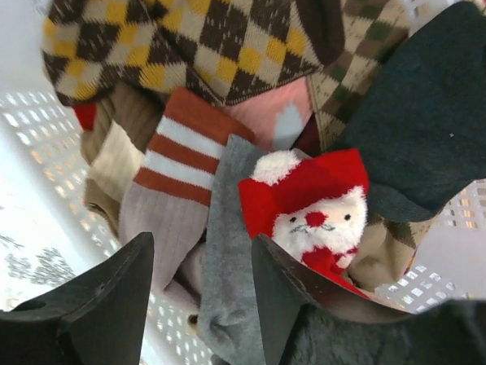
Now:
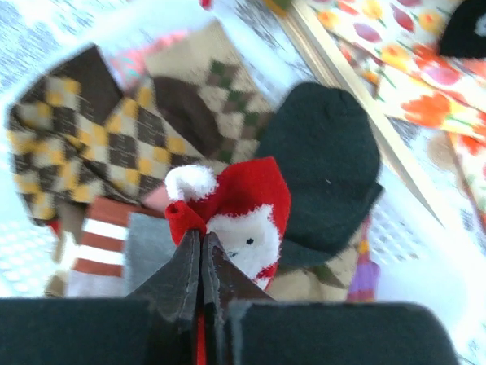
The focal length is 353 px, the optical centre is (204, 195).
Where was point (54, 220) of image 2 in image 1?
[91, 103]
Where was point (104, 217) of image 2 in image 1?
[188, 121]
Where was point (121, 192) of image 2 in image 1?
[210, 88]
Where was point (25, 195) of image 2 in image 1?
[50, 57]
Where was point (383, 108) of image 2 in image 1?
hidden
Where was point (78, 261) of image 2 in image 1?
[142, 171]
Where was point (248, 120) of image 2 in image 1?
[374, 31]
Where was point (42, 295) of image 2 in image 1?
[83, 205]
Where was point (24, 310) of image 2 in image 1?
on the gripper
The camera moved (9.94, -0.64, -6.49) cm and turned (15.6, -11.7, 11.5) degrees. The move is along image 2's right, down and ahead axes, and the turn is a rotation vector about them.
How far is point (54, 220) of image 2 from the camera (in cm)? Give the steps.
Same point in image 1: (91, 103)
Lens distortion: small
With the camera's turn undone = (91, 103) rotated by (-15.6, 11.7, -11.5) degrees = (163, 218)
Disparity in x = 163 − 54 = 109 px
Pixels from centre = 163 − 204 = -41 px
Depth = (focal length × move right − pixels from centre × move ahead) / disparity = (353 × 9.94 − (-41) × (-6.49)) / 109 = (3508.82 − 266.09) / 109 = 3242.73 / 109 = 29.7 cm
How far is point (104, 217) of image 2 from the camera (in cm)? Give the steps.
Same point in image 1: (188, 121)
Lens distortion: small
With the camera's turn undone = (188, 121) rotated by (-15.6, 11.7, -11.5) degrees = (255, 215)
Disparity in x = 255 − 104 = 151 px
Pixels from centre = 255 − 204 = 51 px
Depth = (focal length × move right − pixels from centre × move ahead) / disparity = (353 × 9.94 − 51 × (-6.49)) / 151 = (3508.82 − (-330.99)) / 151 = 3839.81 / 151 = 25.4 cm
